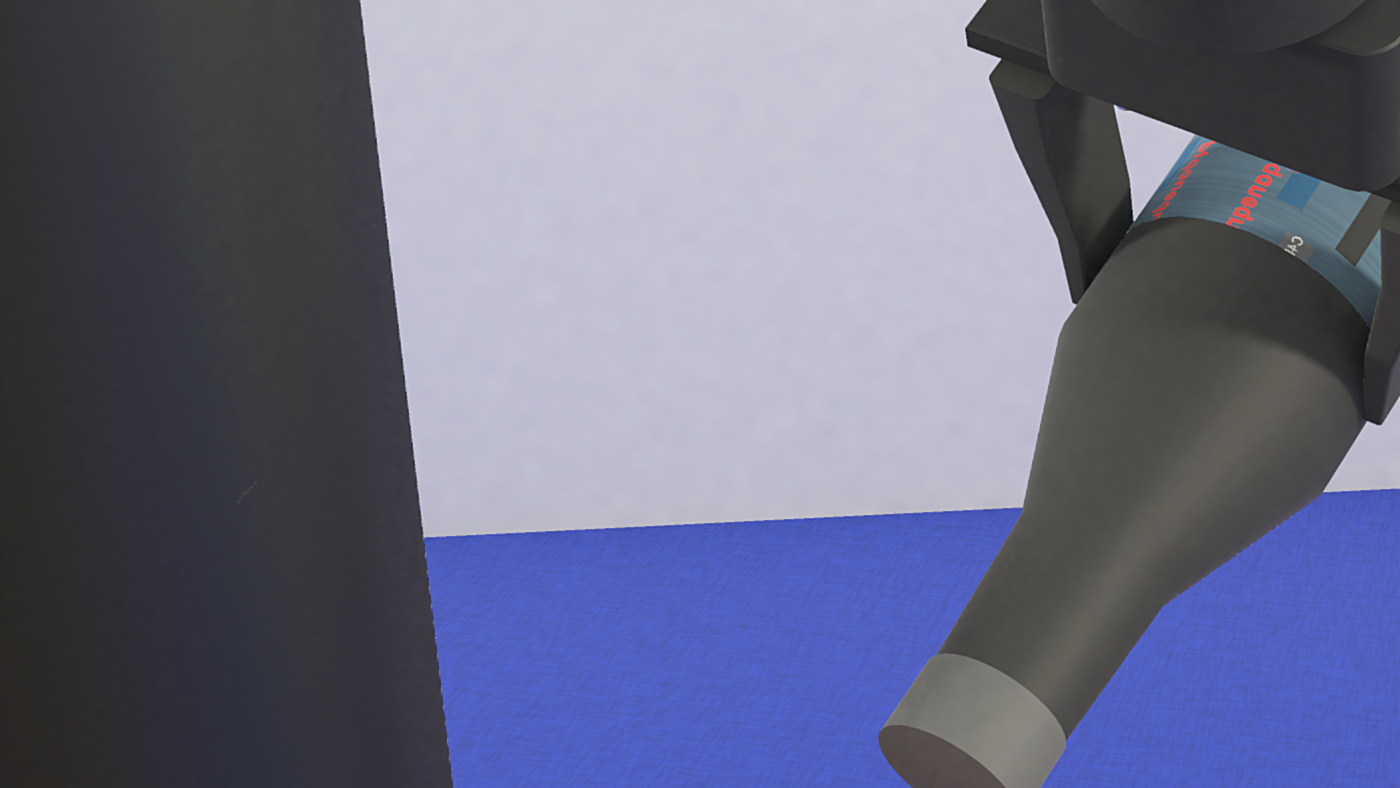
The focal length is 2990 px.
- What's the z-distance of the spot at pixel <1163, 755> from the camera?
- 2.43 m.
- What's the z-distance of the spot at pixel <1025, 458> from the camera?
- 2.90 m.
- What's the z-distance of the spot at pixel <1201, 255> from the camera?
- 0.57 m.
